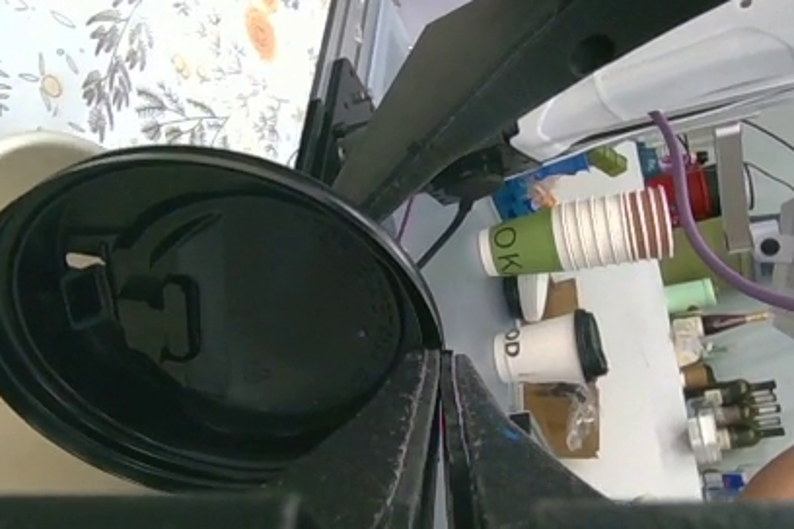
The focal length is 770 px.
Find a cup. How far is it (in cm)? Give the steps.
Pixel: (559, 351)
Opposite edges: (540, 322), (557, 382)
Apparent span = sqrt((557 - 540)^2 + (382 - 322)^2) = 62 px
Real span ≈ 7.4 cm
Depth = focal length * real span / apparent span = 770 * 7.4 / 62 = 91.9 cm
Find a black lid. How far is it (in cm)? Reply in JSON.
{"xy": [181, 312], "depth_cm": 16.0}
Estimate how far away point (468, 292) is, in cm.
86.0
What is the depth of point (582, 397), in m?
2.236
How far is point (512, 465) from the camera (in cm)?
8.7
